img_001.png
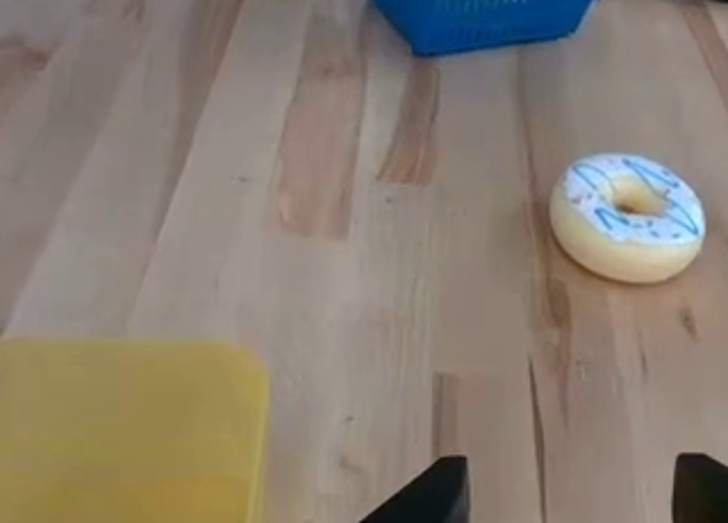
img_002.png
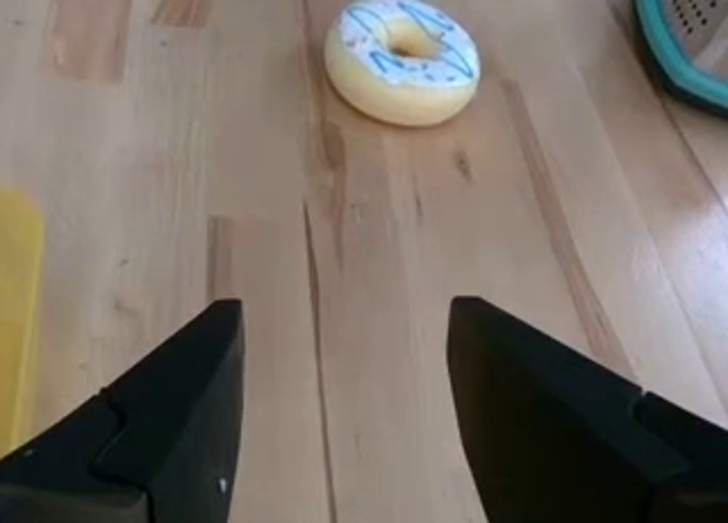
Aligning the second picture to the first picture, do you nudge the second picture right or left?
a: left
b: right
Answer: b
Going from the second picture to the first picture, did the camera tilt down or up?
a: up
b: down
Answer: a
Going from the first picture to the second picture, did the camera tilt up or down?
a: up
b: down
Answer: b
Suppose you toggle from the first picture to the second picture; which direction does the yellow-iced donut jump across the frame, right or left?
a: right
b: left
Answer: b
